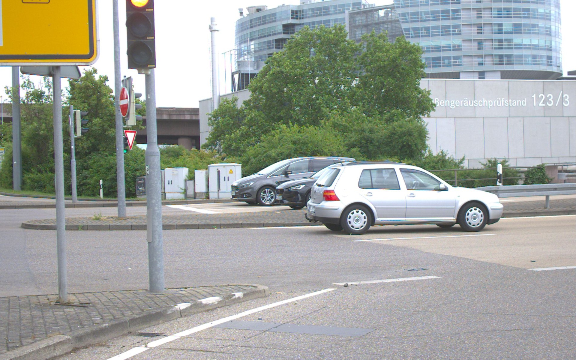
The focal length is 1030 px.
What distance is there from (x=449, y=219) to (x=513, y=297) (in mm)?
9943

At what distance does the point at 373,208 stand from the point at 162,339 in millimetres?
12486

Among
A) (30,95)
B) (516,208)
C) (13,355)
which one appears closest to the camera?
(13,355)

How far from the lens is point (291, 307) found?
1085 centimetres

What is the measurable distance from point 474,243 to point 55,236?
8.65 metres

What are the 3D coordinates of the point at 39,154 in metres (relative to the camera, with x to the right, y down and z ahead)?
(-15.81, -1.39, 65.92)

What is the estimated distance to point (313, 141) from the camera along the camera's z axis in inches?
2032

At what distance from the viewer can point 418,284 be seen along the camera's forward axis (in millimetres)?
12949

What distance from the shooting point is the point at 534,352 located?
814 cm

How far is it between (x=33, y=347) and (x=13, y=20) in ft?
12.2

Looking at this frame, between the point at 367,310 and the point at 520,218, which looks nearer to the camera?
the point at 367,310

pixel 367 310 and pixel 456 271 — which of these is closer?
pixel 367 310

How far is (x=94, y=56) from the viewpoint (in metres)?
10.3

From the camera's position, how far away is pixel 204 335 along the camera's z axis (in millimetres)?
8939

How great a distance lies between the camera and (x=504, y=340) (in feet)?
28.7

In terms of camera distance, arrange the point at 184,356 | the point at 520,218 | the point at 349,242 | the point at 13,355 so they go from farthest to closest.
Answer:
the point at 520,218
the point at 349,242
the point at 184,356
the point at 13,355

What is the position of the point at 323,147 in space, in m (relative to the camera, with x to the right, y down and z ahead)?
(1.90, -1.46, 51.78)

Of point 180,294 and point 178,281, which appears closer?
point 180,294

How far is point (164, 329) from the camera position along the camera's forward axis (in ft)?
30.2

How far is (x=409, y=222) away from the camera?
2094cm

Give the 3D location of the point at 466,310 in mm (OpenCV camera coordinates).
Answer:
(1866, 1370, 10613)

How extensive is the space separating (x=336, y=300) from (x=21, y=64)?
4270 millimetres

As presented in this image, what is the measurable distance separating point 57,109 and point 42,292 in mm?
52248
